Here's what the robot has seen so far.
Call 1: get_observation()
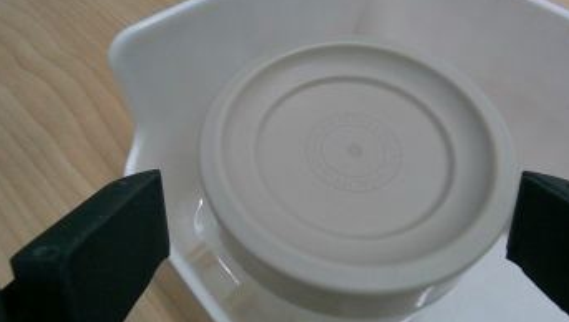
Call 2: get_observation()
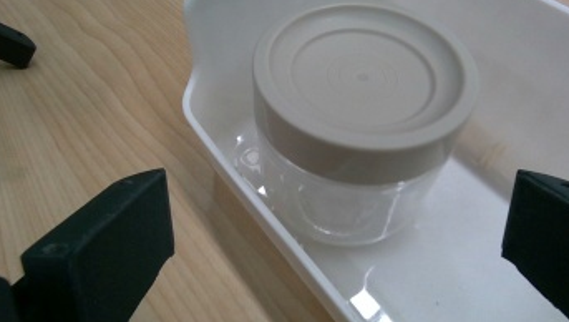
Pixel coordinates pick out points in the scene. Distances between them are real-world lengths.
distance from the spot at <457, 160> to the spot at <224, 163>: 138 millimeters
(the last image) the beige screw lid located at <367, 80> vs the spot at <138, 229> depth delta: 52 millimeters
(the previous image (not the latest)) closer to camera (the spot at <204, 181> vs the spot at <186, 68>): the spot at <204, 181>
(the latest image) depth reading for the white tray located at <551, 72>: 156 millimeters
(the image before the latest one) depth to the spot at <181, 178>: 167 millimeters
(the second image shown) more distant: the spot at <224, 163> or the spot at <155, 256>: the spot at <224, 163>
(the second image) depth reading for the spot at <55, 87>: 252 millimeters
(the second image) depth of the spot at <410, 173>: 113 millimeters
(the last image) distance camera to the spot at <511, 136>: 183 millimeters
